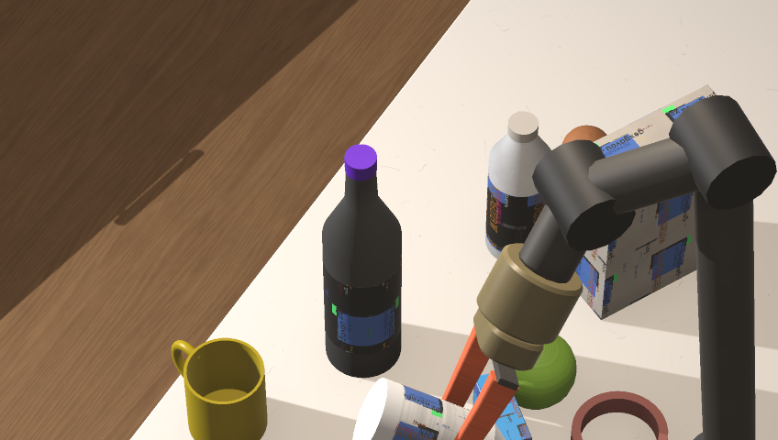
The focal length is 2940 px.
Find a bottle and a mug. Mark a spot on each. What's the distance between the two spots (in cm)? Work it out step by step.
Bottle: at (514, 183), depth ≈ 291.2 cm
Mug: at (223, 389), depth ≈ 291.4 cm
Offset across the image ≈ 35.2 cm
Depth offset = 291.4 - 291.2 = 0.2 cm
Total distance = √(offset across the image² + depth offset²) = √(35.2² + 0.2²) = 35.2 cm
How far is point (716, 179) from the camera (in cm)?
224.8
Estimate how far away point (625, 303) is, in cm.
297.4
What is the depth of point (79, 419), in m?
3.945
